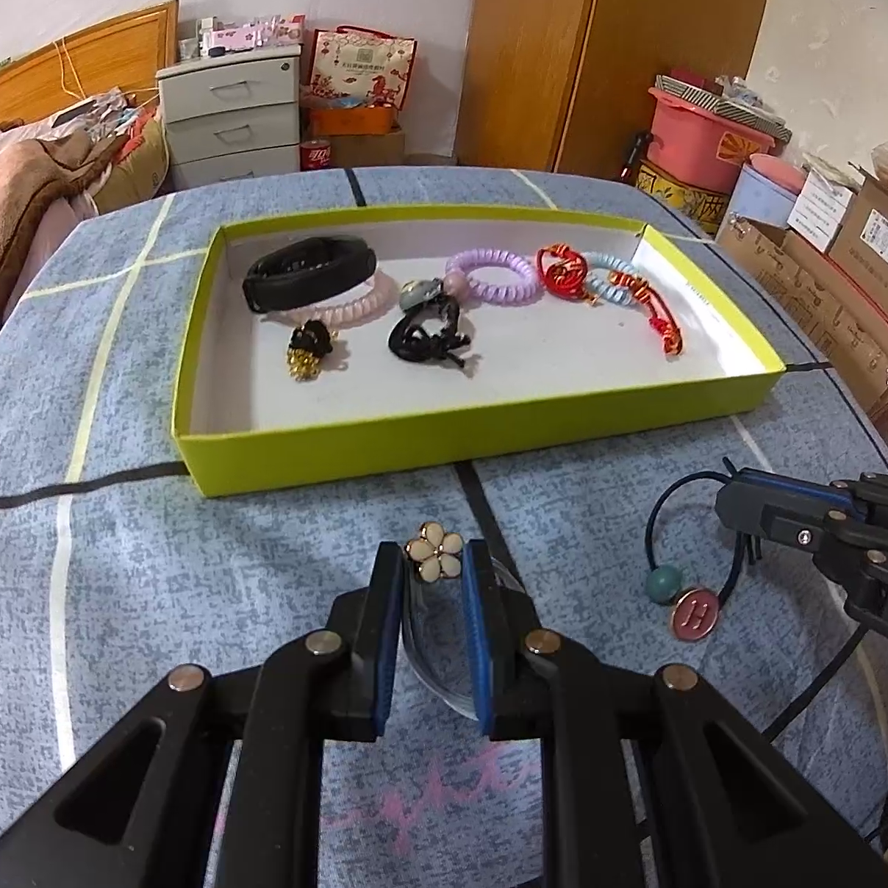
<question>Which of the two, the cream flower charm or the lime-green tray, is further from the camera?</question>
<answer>lime-green tray</answer>
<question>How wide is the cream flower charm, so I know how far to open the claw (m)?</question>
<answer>0.014</answer>
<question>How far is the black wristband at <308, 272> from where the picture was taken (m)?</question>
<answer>0.188</answer>
